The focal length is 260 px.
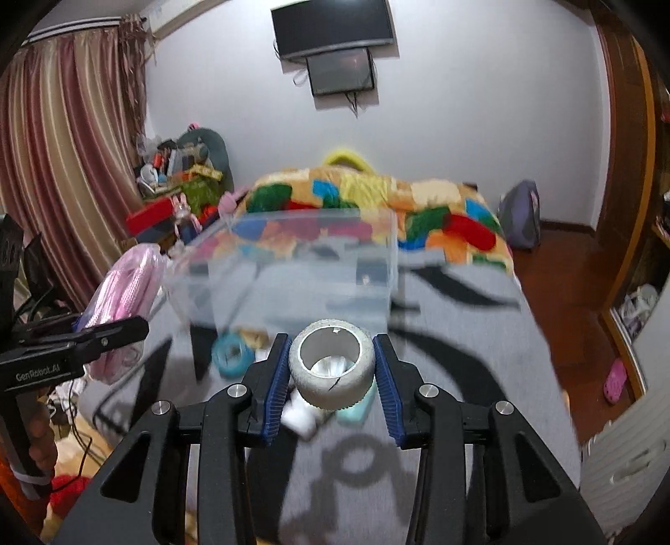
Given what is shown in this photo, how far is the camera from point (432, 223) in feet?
2.26

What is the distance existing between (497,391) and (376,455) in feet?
0.37

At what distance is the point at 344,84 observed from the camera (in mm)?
1241

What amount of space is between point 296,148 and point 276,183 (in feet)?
3.28

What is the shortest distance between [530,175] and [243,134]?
6.915ft

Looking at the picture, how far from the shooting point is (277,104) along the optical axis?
1.44m

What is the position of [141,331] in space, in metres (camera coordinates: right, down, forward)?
(-0.127, 0.037, 0.140)

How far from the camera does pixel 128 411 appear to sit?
18.5 cm

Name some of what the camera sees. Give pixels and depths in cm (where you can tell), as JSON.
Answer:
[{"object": "colourful quilt", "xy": [377, 201], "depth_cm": 85.4}, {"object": "white tape roll", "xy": [331, 369]}, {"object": "bagged rope", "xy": [126, 285]}, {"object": "bin", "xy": [293, 260], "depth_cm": 38.3}, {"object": "grey blanket", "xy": [461, 377], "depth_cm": 19.0}]

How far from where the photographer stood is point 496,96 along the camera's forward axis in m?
1.09

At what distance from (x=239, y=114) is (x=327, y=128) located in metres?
0.66

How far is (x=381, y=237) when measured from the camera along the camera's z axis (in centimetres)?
33.4

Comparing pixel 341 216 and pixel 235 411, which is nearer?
pixel 235 411

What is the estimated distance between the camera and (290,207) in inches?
31.29

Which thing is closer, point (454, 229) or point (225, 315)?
point (225, 315)

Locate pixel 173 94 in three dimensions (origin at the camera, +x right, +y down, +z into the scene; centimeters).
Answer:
(-124.7, -147.4, 140.2)

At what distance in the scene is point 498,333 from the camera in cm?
21.7

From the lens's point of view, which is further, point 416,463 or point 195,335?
point 195,335
